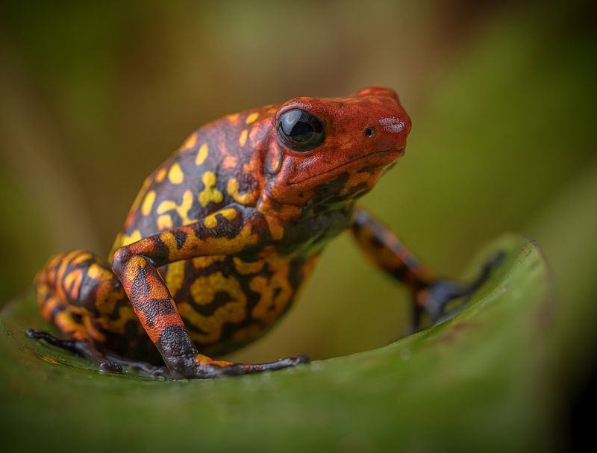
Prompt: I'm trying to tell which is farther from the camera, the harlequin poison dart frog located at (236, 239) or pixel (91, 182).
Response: Pixel (91, 182)

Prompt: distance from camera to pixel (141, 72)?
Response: 10.7 cm

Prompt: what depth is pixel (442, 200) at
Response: 10.2 cm

